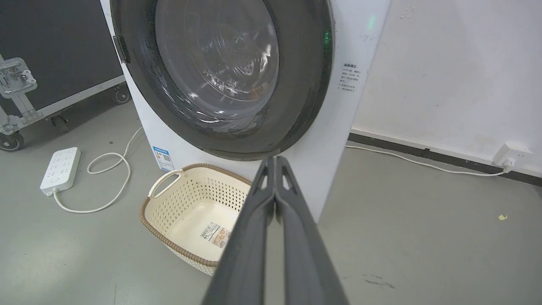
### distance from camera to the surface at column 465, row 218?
Roughly 702 millimeters

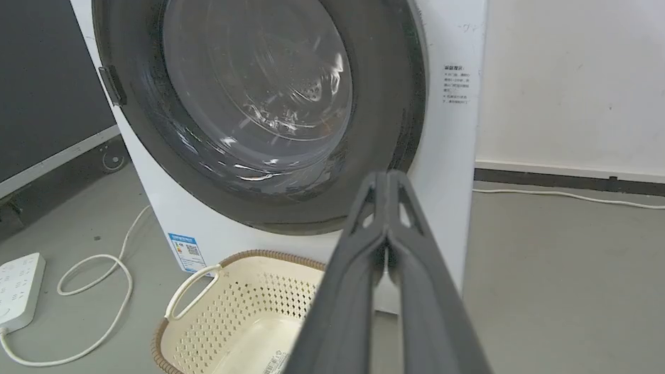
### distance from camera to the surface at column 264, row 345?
Roughly 690 millimeters

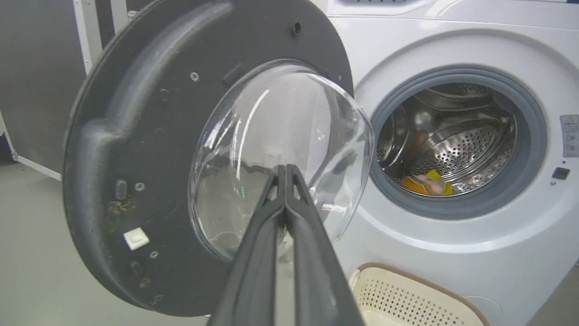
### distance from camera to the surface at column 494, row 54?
Roughly 383 millimeters

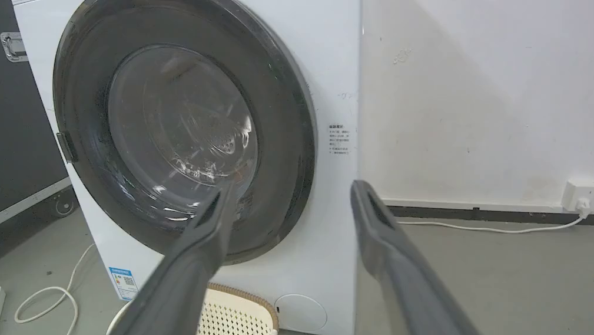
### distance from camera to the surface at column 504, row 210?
Roughly 976 millimeters

